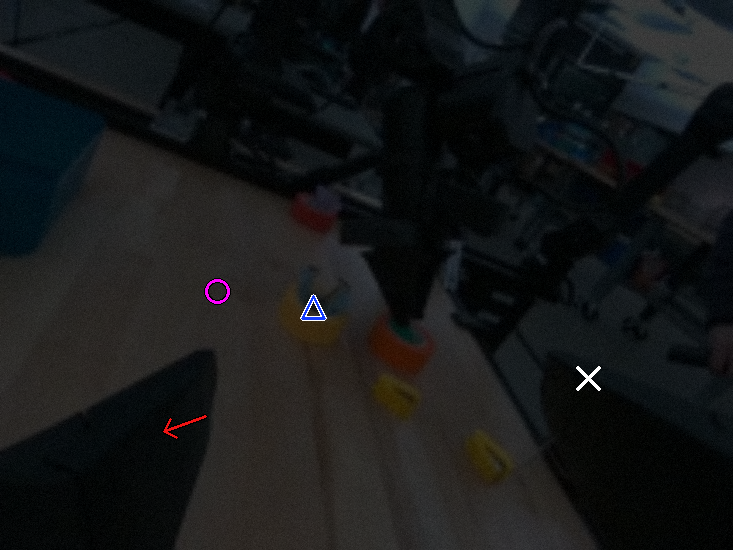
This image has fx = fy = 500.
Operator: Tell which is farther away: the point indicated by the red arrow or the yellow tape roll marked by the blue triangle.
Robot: The yellow tape roll marked by the blue triangle.
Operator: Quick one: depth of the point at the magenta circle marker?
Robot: Around 431 millimetres.
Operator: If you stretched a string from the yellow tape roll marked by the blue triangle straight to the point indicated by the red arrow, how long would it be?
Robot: Around 359 millimetres.
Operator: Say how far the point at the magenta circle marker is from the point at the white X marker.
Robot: Around 381 millimetres.
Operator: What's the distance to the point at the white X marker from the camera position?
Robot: Around 91 millimetres.
